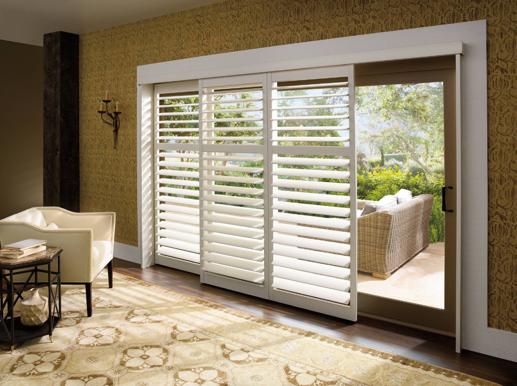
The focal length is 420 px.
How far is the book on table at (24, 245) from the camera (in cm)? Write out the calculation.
Edges: (3, 248), (46, 241)
Physical size ≈ 30.5 cm
Apparent size = √((46 − 3)² + (248 − 241)²) = 44 px
Distance = focal length × physical size ÷ apparent size = 420 × 30.5 ÷ 44 = 291.1 cm
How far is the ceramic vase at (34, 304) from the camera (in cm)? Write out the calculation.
Edges: (34, 288), (34, 326)
Physical size ≈ 26.5 cm
Apparent size = 326 − 288 = 38 px
Distance = focal length × physical size ÷ apparent size = 420 × 26.5 ÷ 38 = 292.9 cm
